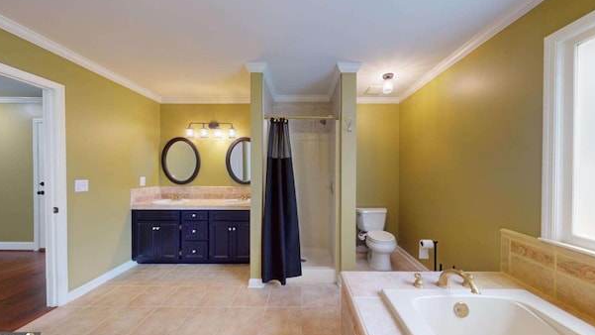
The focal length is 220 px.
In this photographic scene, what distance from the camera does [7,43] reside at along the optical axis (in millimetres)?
1801

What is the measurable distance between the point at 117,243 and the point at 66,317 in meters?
0.94

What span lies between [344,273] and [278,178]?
1215mm

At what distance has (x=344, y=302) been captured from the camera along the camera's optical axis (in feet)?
4.91

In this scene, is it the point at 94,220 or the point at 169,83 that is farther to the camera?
the point at 169,83

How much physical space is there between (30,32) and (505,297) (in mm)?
3867

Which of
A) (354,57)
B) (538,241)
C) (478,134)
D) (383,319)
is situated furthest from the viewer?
(354,57)

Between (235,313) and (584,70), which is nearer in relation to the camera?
(584,70)

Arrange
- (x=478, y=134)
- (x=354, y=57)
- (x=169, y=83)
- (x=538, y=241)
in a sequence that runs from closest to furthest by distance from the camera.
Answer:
1. (x=538, y=241)
2. (x=478, y=134)
3. (x=354, y=57)
4. (x=169, y=83)

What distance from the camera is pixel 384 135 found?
330 centimetres

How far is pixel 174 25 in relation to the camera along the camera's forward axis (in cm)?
176

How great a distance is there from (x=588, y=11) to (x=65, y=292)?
4269 millimetres

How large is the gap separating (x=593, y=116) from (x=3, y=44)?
12.7 ft

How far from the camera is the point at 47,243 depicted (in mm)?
2091

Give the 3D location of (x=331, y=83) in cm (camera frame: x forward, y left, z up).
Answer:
(285, -44, 106)

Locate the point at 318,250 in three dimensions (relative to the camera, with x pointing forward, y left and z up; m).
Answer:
(3.29, -0.32, -1.23)

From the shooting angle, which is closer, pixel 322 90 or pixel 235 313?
pixel 235 313

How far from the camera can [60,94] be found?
2149 millimetres

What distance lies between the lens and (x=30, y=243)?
11.5 ft

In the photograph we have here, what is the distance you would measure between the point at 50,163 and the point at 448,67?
3841 millimetres

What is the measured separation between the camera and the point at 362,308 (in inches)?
46.9

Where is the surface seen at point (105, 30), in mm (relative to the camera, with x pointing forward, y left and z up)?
(1852, 1523, 1090)

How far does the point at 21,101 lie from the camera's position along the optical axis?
349 cm
